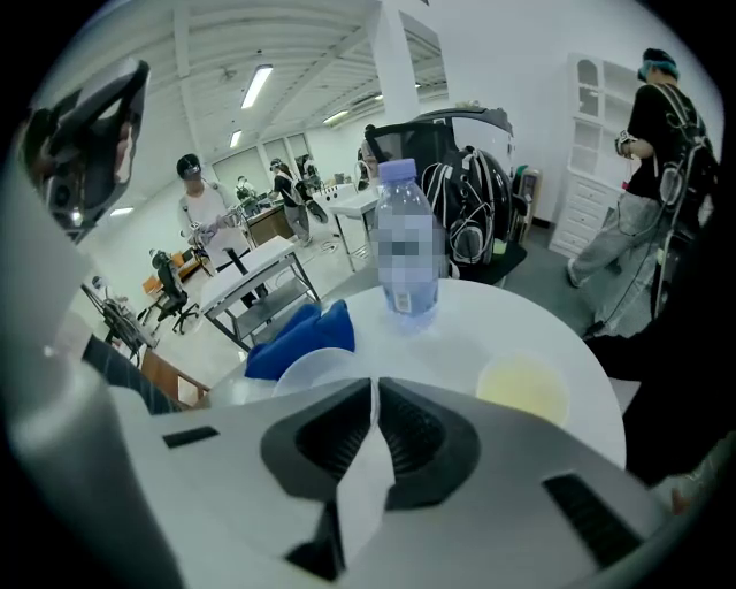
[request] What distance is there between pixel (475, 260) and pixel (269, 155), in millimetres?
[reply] Roughly 6370 mm
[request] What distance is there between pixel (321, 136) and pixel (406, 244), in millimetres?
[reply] Roughly 6087 mm
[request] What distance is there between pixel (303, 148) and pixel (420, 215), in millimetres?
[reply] Roughly 6465 mm
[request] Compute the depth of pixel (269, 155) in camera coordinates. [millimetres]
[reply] Roughly 3954 mm
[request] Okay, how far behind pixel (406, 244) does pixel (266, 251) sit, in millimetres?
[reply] Roughly 880 mm
